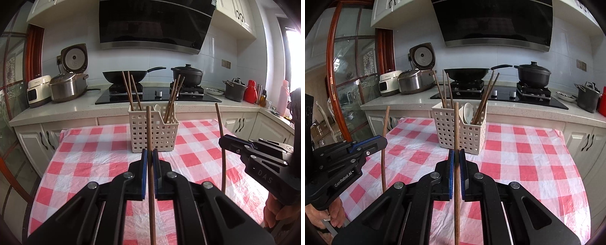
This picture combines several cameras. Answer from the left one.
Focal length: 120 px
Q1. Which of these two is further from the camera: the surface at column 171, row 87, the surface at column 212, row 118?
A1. The surface at column 171, row 87.

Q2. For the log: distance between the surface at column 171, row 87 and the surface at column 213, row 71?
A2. About 69.8 centimeters.

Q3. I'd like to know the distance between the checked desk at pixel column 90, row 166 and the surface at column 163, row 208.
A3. About 24.2 centimeters.

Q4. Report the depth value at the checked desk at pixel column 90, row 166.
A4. About 30.8 centimeters.

